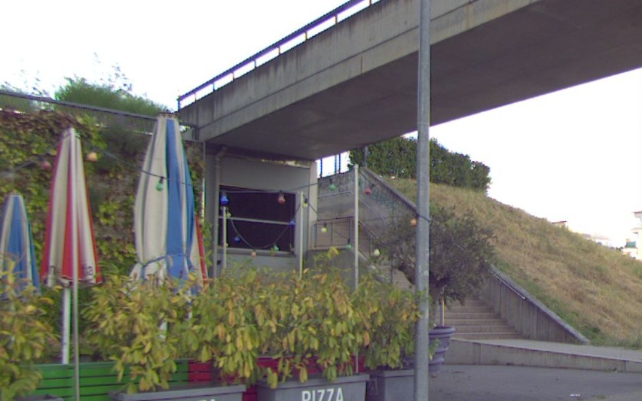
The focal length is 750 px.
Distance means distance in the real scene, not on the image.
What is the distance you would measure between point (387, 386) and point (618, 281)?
19409 mm

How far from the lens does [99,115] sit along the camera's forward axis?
77.5 feet

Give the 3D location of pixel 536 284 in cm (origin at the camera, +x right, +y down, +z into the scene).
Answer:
(612, 226, 2057)

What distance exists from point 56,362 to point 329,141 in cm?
1529

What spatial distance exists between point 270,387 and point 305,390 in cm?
32

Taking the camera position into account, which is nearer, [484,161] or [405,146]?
[405,146]

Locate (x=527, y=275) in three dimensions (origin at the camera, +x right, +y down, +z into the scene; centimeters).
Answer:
(598, 206, 2110)

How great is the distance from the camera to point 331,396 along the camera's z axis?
23.7ft

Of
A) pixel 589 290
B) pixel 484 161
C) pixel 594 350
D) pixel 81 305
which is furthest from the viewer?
pixel 484 161

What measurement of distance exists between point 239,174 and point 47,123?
5.02 meters

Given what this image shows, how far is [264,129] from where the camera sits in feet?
66.8

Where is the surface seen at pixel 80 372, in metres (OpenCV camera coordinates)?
(-1.98, 1.40, 6.68)

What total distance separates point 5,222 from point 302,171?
9400mm

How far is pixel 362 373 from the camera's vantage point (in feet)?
24.2

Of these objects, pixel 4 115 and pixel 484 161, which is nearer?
pixel 4 115

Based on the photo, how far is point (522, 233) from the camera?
25.7 metres

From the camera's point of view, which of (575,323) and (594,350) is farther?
(575,323)

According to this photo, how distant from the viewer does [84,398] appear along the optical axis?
263 inches

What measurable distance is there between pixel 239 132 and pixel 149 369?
46.7ft

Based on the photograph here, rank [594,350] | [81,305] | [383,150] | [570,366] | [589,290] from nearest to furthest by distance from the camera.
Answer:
[81,305], [570,366], [594,350], [589,290], [383,150]

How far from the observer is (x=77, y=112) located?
23.4 m

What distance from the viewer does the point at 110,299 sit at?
21.2 feet

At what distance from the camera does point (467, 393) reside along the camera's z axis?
983cm
